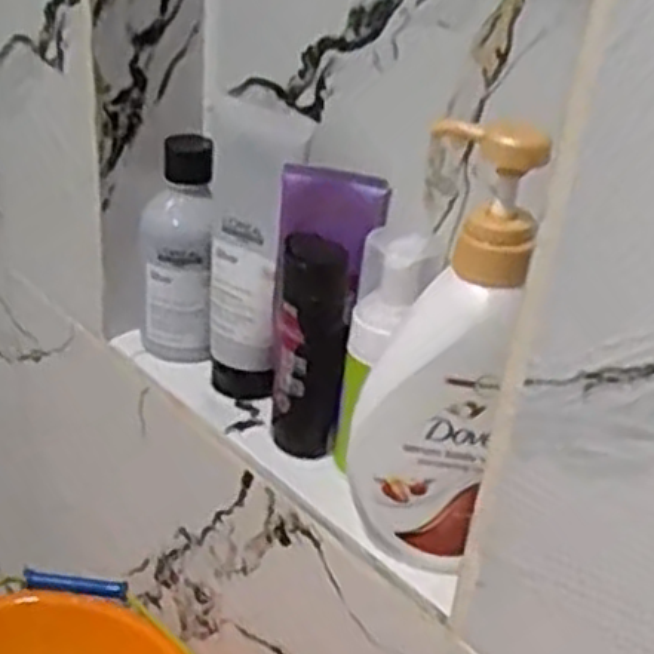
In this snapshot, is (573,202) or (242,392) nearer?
(573,202)

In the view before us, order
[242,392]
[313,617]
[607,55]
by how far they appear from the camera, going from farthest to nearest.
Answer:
[242,392] → [313,617] → [607,55]

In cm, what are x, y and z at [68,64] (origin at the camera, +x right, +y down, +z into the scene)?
(-16.6, -16.5, 66.2)

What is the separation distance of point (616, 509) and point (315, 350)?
223 millimetres

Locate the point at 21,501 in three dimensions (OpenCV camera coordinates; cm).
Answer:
(-37.2, 21.2, 118.2)

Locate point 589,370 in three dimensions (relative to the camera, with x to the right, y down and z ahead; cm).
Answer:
(9.9, 1.8, 39.6)

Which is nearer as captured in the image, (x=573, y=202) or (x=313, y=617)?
(x=573, y=202)

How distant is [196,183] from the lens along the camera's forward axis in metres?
0.66

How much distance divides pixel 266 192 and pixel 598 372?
26.7 cm

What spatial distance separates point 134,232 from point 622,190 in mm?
391

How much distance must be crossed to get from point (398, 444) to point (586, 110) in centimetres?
18.8

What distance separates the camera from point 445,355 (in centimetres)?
47.5

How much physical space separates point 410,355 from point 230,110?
0.766 ft

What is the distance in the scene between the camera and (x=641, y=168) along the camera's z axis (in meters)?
0.36

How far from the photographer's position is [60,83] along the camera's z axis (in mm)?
683

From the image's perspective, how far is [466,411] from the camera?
0.48m

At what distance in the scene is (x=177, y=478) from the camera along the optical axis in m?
1.19

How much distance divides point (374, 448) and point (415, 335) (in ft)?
0.20

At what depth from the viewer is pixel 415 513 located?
20.16 inches

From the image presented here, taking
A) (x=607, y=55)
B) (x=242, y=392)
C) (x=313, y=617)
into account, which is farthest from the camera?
(x=242, y=392)

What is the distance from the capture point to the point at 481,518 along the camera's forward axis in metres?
0.46

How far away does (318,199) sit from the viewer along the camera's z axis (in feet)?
1.91

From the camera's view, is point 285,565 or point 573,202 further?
point 285,565
